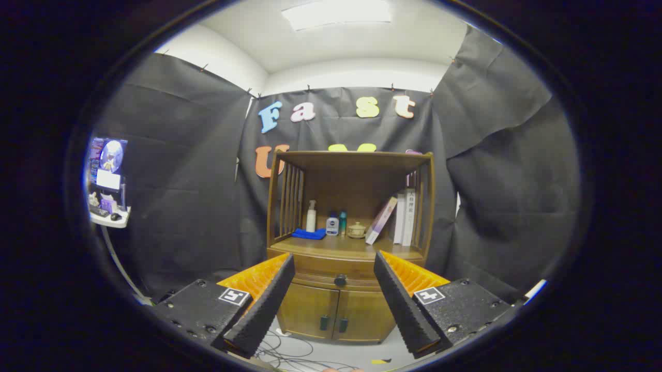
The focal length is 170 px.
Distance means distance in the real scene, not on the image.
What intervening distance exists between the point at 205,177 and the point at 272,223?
884mm

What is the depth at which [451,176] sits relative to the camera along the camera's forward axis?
3.281 ft

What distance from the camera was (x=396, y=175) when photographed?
32.83 inches

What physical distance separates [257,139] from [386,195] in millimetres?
1222

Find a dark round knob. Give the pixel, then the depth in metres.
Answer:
[340,280], 0.441 metres

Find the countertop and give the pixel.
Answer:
(341,246)

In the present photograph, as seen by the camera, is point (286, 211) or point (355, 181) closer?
point (286, 211)

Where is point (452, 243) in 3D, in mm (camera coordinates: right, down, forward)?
(809, 437, 879)

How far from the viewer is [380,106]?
123.6 cm

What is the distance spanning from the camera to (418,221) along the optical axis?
0.567m

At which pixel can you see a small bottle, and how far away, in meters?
(332,225), 0.808 meters

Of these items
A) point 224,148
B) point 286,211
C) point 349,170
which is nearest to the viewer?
point 286,211

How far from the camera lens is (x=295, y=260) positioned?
50.7 cm

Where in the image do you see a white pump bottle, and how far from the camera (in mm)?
(311, 216), 822 mm

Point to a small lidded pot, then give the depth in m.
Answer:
(356,230), 0.753 m

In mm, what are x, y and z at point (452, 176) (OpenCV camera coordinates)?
(841, -97, 981)

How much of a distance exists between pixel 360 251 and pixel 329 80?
2.026 metres

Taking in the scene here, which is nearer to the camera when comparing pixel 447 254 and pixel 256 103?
pixel 447 254

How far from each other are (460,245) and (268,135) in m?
1.795

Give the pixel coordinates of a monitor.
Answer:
(108, 181)

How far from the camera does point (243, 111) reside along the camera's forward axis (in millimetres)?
1261

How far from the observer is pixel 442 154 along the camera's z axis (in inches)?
40.98

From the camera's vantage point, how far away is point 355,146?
121.5 centimetres
